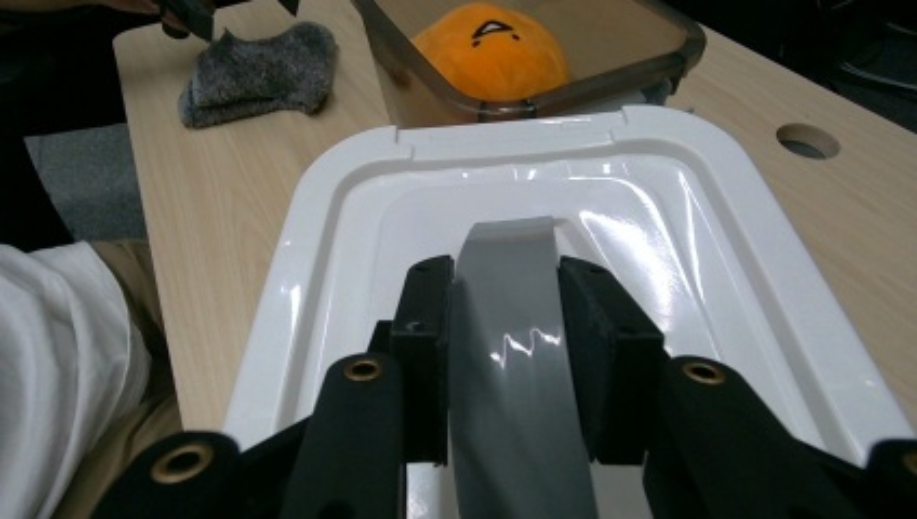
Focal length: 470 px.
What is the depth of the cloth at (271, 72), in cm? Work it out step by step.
Real size ≈ 13.3 cm
Endpoints: (189, 82), (333, 65)
Apparent size = √((333 − 189)² + (82 − 65)²) = 145 px
Depth = focal length × real size / apparent size = 470 × 13.3 / 145 = 43.1 cm
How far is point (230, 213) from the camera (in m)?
0.368
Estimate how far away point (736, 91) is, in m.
0.450
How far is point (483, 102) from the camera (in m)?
0.225
